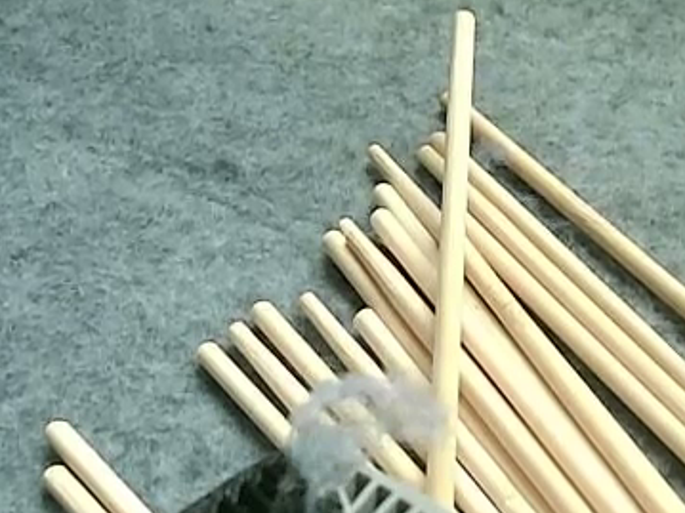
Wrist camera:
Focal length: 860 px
At what distance from the camera does the loose chopsticks at (x=609, y=441) appear? Give it in cm. Roughly is fine. Number only.
Answer: 18
How far would I have to move to get from the spot at pixel (x=111, y=10) to the loose chopsticks at (x=609, y=441) in a straight line? Give it in cm. Roughly is fine. Number only.
Answer: 18
Estimate depth: the single chopstick at (x=453, y=248). Give it in cm. Roughly is fine. Number only.
Answer: 19
what depth is the spot at pixel (x=111, y=10) at
Give it in cm. Roughly is fine. Number only.
Answer: 26
Which is the far one, the spot at pixel (x=441, y=483) or the spot at pixel (x=218, y=372)?
Answer: spot at pixel (x=218, y=372)
what is distance of the spot at pixel (x=107, y=145) to the camera
Give it in cm. Roughly is fine. Number only.
Answer: 23
